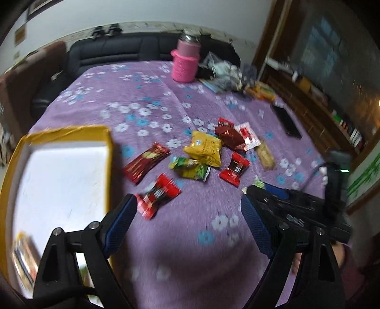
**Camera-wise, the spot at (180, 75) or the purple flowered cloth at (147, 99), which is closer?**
purple flowered cloth at (147, 99)

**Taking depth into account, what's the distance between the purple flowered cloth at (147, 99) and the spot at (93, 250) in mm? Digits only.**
330

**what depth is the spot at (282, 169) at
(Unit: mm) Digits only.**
278

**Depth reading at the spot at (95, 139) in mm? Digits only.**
214

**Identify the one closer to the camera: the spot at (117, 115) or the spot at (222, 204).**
spot at (222, 204)

